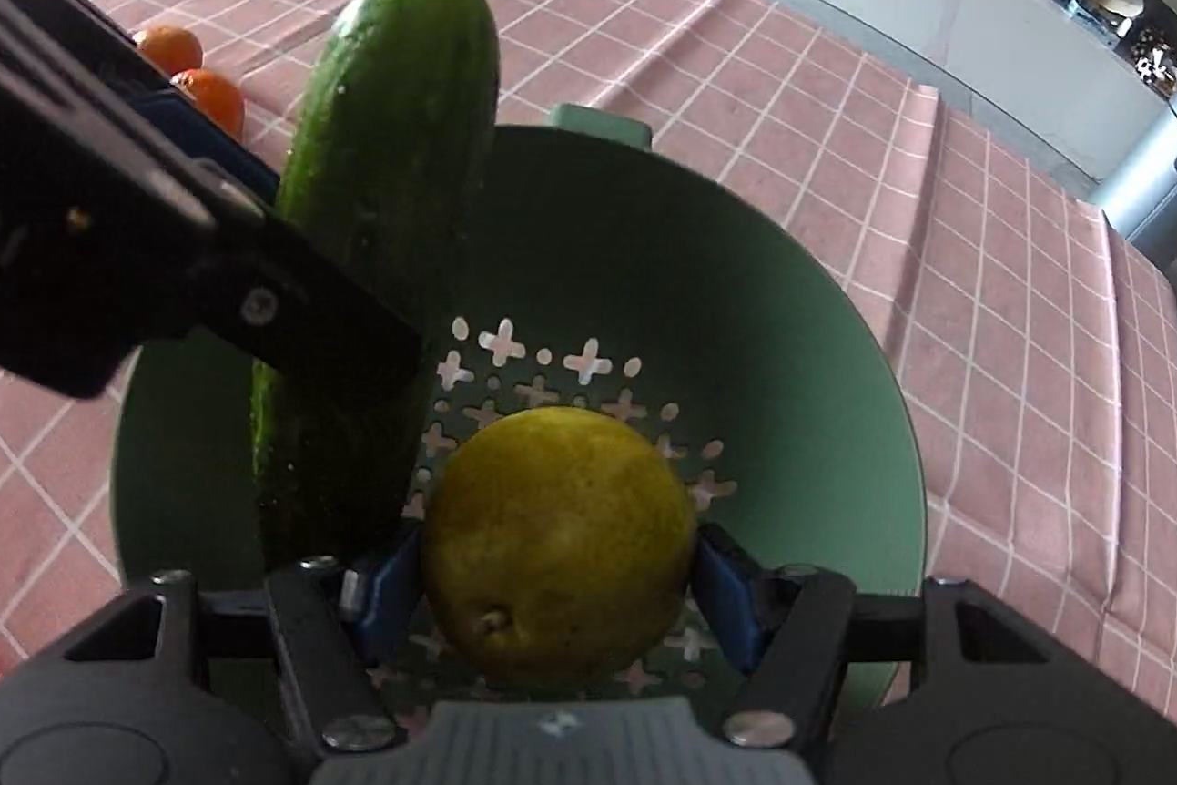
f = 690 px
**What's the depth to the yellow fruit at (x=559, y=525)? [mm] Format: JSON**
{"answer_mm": 118}

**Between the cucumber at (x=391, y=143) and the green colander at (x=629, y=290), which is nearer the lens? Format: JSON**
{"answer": "cucumber"}

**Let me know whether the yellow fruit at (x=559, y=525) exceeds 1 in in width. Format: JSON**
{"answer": true}

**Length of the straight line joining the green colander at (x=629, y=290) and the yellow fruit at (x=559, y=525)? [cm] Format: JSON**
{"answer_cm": 12.7}

